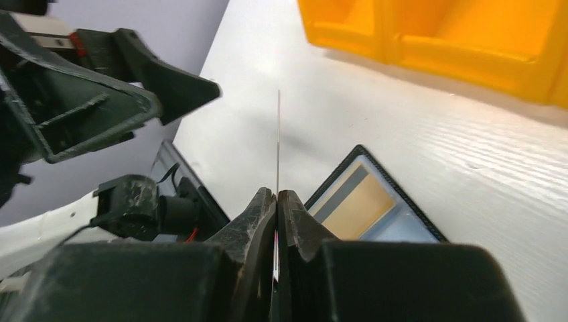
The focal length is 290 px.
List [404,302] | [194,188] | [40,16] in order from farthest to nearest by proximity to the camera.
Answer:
[194,188]
[40,16]
[404,302]

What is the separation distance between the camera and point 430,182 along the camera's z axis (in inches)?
9.14

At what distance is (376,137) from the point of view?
0.912 ft

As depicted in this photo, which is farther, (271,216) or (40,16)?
(40,16)

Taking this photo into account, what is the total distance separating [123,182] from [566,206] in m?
0.459

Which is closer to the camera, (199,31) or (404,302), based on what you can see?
(404,302)

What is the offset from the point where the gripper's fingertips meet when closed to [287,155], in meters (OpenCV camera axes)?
(0.010, -0.024, 0.218)

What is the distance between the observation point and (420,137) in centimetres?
24.6

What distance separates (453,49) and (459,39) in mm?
51

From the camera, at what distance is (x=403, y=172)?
0.250m

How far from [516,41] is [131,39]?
0.319 meters

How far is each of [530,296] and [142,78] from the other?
1.119 feet

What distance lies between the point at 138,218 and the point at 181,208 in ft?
0.244

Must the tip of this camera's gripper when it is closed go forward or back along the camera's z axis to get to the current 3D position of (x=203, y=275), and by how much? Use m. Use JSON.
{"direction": "back", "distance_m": 0.118}

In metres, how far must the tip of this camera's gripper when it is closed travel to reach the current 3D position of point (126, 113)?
0.115

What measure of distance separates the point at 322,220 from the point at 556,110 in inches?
7.72

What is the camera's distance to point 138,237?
414 mm

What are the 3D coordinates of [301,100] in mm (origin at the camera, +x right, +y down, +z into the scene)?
(25, -76, 371)

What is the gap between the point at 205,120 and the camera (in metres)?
0.573

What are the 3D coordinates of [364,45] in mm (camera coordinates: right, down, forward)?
(78, -107, 270)

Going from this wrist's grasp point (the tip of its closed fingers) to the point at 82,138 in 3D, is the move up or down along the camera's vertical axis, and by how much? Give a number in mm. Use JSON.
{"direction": "up", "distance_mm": 33}

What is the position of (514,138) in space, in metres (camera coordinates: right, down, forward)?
(0.161, -0.015, 0.197)

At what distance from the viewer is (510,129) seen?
20.0cm

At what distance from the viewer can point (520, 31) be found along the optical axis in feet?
0.672

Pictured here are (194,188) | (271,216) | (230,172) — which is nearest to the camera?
(271,216)

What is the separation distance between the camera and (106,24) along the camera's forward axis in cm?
56.2

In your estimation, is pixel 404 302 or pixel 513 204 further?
pixel 513 204
